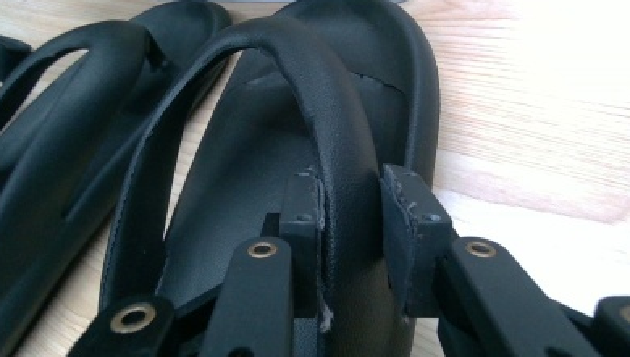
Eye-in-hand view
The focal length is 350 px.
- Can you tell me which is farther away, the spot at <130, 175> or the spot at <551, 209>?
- The spot at <130, 175>.
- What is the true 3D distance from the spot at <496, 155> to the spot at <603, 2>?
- 4.0 inches.
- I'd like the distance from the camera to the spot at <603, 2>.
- 6.7 inches.
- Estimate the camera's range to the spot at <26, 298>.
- 6.8 inches.
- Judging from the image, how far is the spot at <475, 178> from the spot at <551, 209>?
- 1.2 inches.
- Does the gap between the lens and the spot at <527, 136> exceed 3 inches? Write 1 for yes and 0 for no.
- 1
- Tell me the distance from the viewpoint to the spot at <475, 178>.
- 5.9 inches.
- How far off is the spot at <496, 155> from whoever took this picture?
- 6.0 inches.
